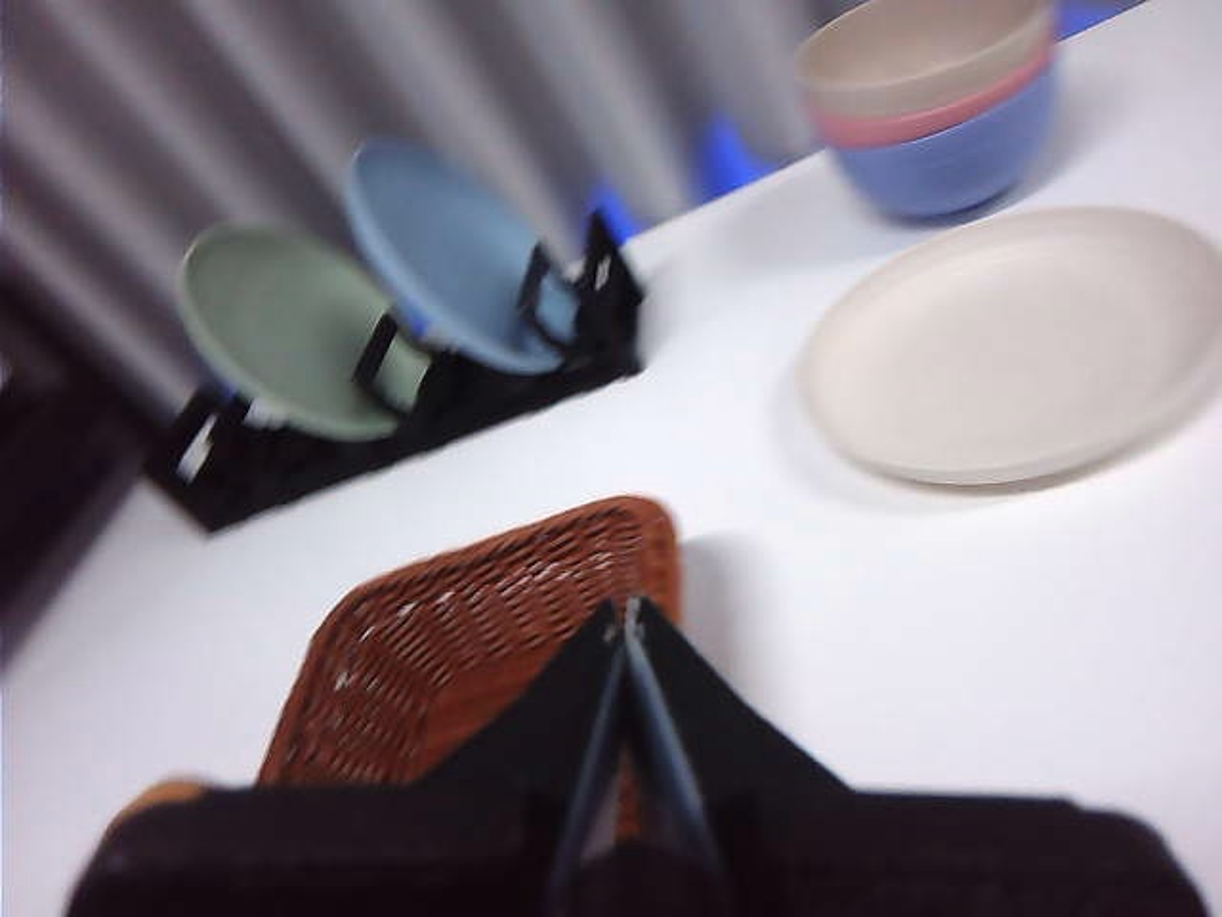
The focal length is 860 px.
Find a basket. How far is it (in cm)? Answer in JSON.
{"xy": [480, 631], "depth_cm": 43.4}
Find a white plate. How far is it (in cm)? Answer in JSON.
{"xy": [1012, 344], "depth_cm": 44.2}
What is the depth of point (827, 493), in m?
0.43
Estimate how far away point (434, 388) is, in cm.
68.0
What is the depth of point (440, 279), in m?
0.59
